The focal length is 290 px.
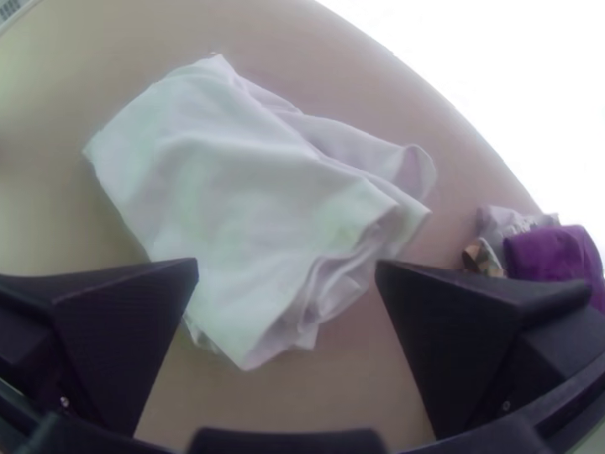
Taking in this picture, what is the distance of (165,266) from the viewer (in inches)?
3.14

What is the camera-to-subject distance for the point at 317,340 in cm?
26.3

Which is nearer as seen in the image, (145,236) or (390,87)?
(145,236)

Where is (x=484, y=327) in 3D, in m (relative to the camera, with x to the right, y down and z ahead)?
(0.039, 0.023, 0.051)

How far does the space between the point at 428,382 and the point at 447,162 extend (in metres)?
0.329

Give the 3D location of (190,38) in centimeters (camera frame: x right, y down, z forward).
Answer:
(-15.2, -25.3, 30.9)

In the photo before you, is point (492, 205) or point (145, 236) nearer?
point (145, 236)

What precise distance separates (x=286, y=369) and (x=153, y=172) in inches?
8.23

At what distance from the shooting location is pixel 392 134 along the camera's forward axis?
326 millimetres

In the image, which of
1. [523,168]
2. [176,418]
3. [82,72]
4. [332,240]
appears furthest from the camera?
[523,168]

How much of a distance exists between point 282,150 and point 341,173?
4.2 centimetres

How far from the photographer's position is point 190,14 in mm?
319

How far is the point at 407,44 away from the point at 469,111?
158mm

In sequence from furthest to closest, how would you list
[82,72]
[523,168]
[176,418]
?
[523,168]
[82,72]
[176,418]

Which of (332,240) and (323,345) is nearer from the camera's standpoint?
(332,240)

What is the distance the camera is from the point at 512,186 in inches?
13.88

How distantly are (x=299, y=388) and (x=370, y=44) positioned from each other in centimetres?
45.0

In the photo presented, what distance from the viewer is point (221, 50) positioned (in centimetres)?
31.2

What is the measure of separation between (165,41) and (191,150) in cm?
24.7

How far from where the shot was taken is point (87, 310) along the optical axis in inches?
1.82

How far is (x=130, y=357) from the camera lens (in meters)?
0.061

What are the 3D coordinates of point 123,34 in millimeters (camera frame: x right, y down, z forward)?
(-264, -277, 293)

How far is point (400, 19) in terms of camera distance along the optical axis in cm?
42.2
